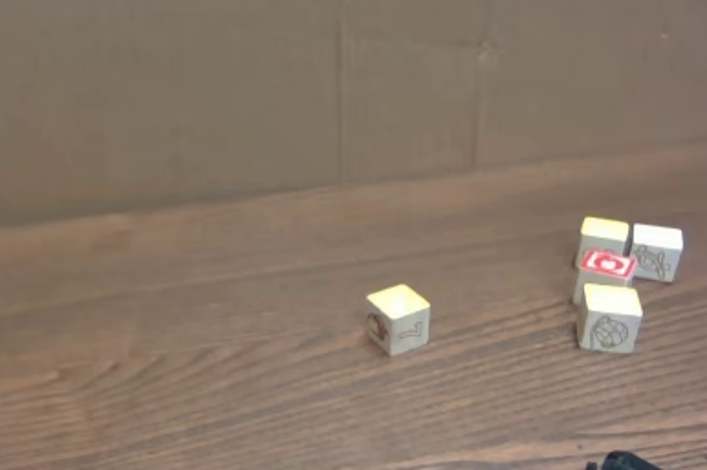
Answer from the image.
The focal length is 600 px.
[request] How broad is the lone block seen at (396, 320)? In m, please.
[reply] Roughly 0.039 meters.
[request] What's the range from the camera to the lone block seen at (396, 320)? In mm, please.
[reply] Looks like 367 millimeters.
